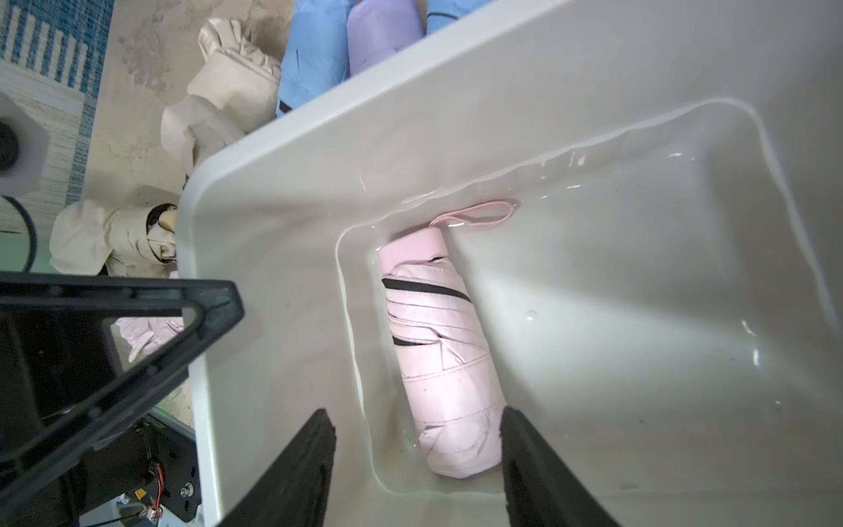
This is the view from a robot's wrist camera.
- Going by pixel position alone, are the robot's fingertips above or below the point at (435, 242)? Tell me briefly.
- In the camera image, the robot's fingertips are below the point at (435, 242).
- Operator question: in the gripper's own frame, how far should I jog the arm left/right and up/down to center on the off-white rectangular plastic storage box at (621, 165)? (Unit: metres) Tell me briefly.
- The gripper should go 0.14 m right and 0.05 m up.
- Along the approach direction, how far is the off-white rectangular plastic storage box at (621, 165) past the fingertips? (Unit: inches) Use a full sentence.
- The remaining forward travel before the fingers are even with the off-white rectangular plastic storage box at (621, 165) is 6 in.
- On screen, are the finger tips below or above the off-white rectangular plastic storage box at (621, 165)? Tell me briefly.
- In the photo, the finger tips are below the off-white rectangular plastic storage box at (621, 165).
